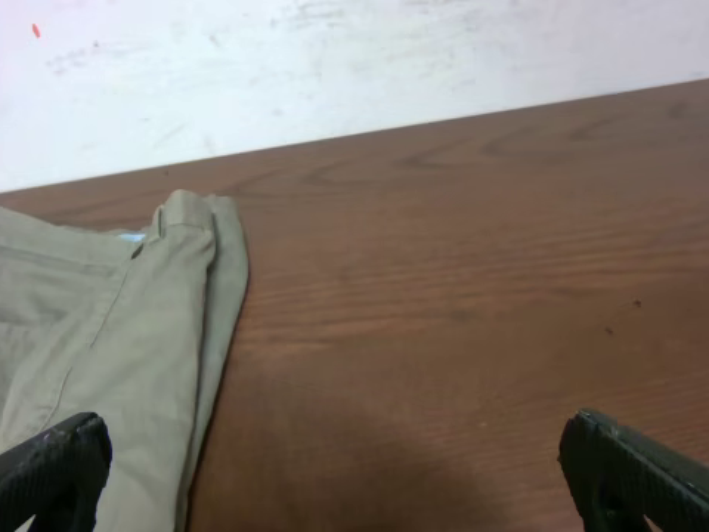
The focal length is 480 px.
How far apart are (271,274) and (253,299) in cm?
3.3

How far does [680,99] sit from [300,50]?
18.75 inches

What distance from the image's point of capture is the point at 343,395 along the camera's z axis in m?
0.295

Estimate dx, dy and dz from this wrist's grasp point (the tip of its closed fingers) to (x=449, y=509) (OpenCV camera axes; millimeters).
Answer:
(51, 86, 141)

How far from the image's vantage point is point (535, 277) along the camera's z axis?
0.369 m

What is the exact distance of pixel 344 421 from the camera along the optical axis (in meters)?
0.279

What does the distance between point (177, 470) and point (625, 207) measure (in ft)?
1.361

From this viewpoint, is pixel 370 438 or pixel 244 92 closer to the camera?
pixel 370 438

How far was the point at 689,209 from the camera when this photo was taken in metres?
0.424

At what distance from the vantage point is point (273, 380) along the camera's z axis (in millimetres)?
307

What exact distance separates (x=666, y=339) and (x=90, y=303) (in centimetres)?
37.7

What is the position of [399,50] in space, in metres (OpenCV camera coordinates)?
(0.052, -0.250, 0.560)

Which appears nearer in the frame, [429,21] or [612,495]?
[612,495]

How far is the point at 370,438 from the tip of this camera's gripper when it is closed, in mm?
187

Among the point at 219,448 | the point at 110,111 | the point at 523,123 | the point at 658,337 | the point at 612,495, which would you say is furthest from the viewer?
the point at 523,123

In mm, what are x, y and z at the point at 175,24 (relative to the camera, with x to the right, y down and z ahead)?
(-189, -254, 495)

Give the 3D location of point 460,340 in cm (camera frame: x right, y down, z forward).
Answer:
(7.0, 5.0, 32.4)

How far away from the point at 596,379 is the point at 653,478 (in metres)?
0.245

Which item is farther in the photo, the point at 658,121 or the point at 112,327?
the point at 658,121

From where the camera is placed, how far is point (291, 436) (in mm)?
273

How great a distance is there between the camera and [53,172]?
557 millimetres

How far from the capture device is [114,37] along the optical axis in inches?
19.28

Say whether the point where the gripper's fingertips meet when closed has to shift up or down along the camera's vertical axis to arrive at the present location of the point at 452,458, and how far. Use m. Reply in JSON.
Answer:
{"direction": "down", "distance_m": 0.069}

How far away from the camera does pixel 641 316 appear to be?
0.328m

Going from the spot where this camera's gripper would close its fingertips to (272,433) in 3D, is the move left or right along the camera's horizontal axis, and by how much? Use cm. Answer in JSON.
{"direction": "left", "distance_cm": 4.3}

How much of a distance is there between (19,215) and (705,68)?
2.715 ft

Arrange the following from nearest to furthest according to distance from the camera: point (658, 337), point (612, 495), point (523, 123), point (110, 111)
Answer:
1. point (612, 495)
2. point (658, 337)
3. point (110, 111)
4. point (523, 123)
